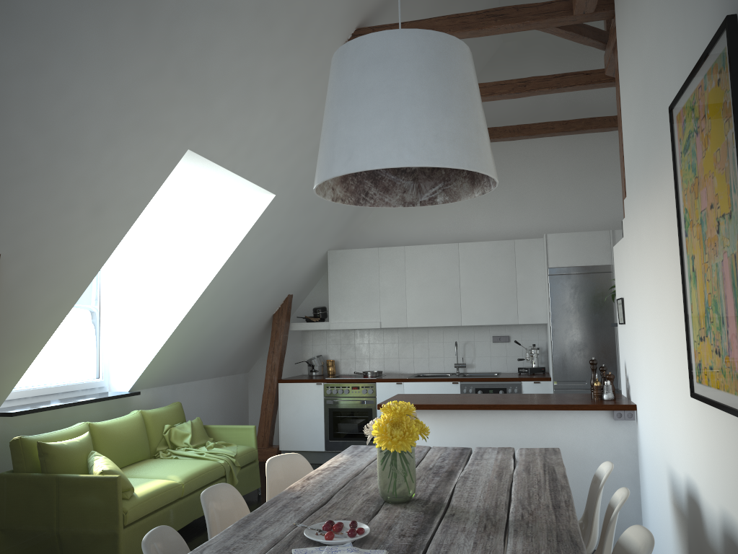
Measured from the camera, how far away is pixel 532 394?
4772 millimetres

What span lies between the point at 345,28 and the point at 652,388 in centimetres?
312

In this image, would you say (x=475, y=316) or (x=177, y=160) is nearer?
(x=177, y=160)

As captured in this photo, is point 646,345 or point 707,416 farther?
point 646,345

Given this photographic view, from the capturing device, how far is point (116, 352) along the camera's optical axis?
5645mm

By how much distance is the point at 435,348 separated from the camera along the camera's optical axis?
24.4 ft

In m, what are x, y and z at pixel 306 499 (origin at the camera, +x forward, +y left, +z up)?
(2.45, 0.24, -0.85)

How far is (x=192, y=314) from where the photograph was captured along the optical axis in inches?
221

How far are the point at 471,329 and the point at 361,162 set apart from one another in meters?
5.44

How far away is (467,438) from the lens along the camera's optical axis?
4.31 m

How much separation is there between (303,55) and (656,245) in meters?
2.59

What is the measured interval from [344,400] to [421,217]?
2335mm

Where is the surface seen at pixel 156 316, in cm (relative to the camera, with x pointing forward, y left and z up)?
(557, 185, -34)

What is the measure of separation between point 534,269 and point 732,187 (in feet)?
16.2

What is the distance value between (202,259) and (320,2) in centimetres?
241

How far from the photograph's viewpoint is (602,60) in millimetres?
7232

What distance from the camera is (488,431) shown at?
4282mm

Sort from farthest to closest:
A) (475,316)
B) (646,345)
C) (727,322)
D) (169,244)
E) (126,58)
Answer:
(475,316), (169,244), (646,345), (126,58), (727,322)

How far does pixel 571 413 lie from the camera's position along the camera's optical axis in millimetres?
4163

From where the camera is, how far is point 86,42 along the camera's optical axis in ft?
9.47

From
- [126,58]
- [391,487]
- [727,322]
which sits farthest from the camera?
[126,58]

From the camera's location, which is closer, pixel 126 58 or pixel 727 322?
pixel 727 322

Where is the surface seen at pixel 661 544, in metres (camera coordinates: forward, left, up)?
(3.44, -1.57, -1.44)
